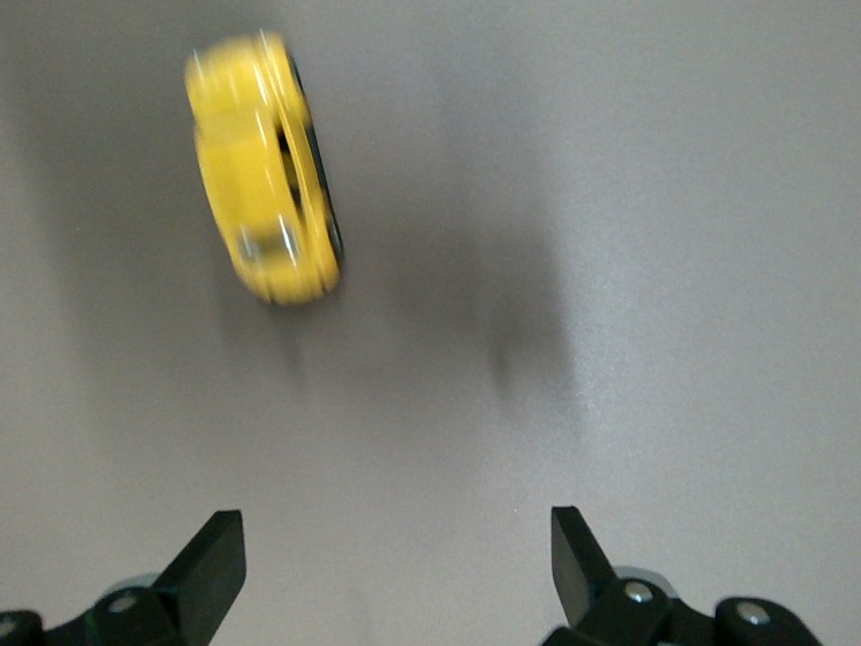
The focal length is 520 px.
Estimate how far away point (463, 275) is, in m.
0.233
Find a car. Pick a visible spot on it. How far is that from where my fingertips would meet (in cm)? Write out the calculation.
Where the fingertips would meet: pixel (399, 514), depth ≈ 16.4 cm
Car: pixel (256, 137), depth ≈ 20.2 cm
Forward = object depth − fingertip depth = 20.2 − 16.4 = 3.8 cm
Right of the fingertips ≈ -5.8 cm
Down from the fingertips ≈ -13.3 cm
Total distance = √(forward² + right² + down²) = √(3.8² + (-5.8)² + (-13.3)²) = 15.0 cm
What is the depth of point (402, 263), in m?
0.235
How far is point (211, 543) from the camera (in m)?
0.127
